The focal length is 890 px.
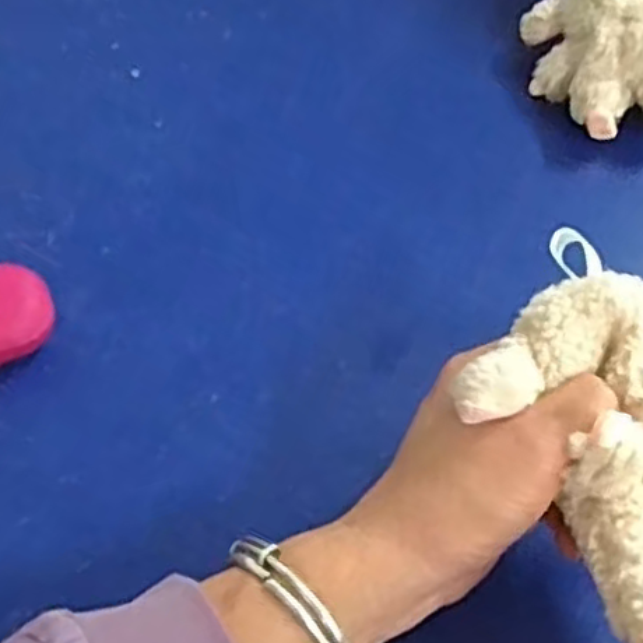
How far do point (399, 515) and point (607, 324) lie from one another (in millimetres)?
103

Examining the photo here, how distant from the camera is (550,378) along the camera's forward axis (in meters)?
0.32

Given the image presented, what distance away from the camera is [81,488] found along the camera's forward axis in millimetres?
405

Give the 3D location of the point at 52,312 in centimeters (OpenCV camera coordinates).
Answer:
(-13.4, -0.4, 45.3)

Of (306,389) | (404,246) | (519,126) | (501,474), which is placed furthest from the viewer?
(519,126)

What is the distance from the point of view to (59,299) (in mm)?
462

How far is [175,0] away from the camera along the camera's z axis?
62.4 cm

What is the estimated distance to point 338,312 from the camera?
1.533 feet

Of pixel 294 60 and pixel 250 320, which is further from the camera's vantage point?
pixel 294 60

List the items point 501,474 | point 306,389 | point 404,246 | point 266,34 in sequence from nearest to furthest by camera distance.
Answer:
point 501,474
point 306,389
point 404,246
point 266,34

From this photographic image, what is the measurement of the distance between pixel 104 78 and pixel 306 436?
287mm

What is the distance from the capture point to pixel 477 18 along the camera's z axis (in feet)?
2.00

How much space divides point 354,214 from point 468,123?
4.13 inches

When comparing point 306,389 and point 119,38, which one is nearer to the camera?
point 306,389

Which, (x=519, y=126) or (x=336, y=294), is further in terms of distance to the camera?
(x=519, y=126)

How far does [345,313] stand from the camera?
1.529 ft

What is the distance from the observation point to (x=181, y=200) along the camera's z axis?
512 millimetres

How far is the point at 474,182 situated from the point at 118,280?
21.1 cm

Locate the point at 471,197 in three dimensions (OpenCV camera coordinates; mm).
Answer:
(87, -72, 514)

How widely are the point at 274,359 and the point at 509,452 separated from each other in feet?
0.55

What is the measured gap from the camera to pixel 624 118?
0.53 meters

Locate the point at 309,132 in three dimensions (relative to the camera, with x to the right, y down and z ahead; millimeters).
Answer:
(-7, -116, 549)

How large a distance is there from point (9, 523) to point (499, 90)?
38.4 cm
